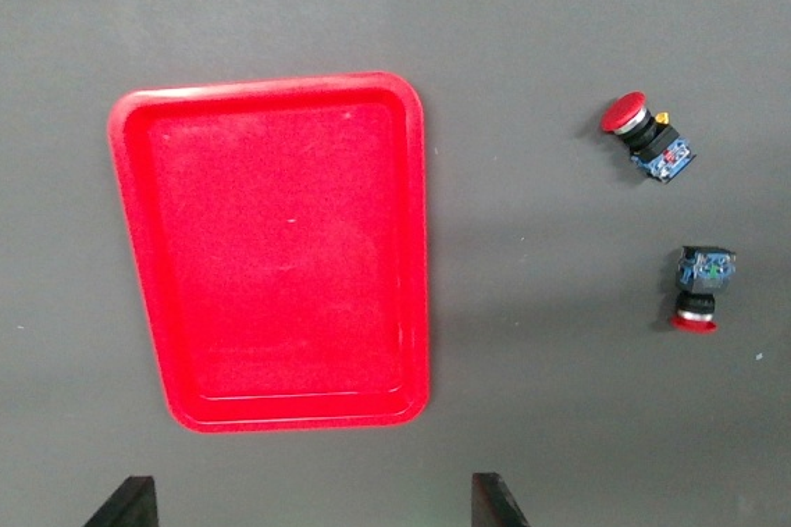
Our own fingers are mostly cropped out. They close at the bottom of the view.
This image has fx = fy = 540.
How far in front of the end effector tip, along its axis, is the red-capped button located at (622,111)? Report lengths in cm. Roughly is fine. around 30 cm
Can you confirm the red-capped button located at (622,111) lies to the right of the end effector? yes
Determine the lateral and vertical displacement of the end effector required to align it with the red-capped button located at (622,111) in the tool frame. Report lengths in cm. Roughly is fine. right by 23 cm, then up by 20 cm
